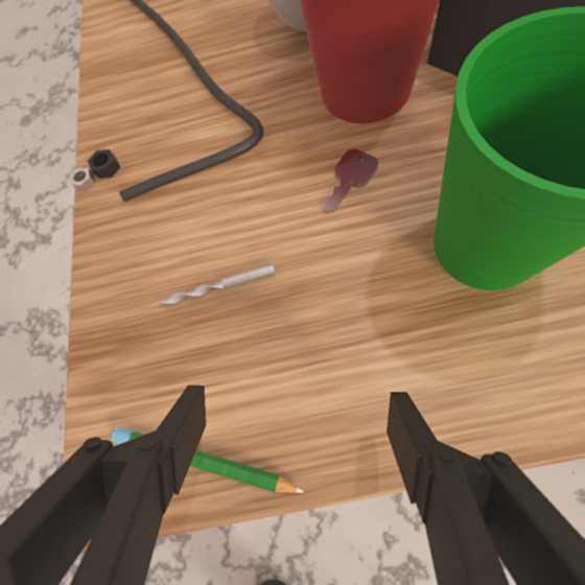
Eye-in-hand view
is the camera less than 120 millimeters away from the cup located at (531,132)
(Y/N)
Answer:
N
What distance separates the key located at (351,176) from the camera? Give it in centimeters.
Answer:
22.1 centimeters
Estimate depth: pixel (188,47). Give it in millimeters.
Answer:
278 millimeters
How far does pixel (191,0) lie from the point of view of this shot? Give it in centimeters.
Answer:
30.6 centimeters
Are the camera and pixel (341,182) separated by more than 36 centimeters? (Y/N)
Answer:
N
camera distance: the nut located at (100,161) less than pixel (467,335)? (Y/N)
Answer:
N
